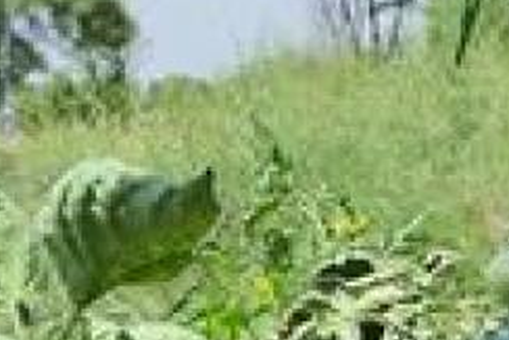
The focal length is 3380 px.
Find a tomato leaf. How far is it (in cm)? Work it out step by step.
Position in the image: (115, 230)
Endpoints: (30, 259), (213, 197)
Size in pixels = √((213 - 30)² + (259 - 197)²) = 193 px
Physical size ≈ 9.2 cm
Distance = focal length × physical size / size in pixels = 3380 × 9.2 / 193 = 161.1 cm
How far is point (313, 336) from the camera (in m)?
1.88
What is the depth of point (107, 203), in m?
1.58
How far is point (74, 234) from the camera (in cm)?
160.6
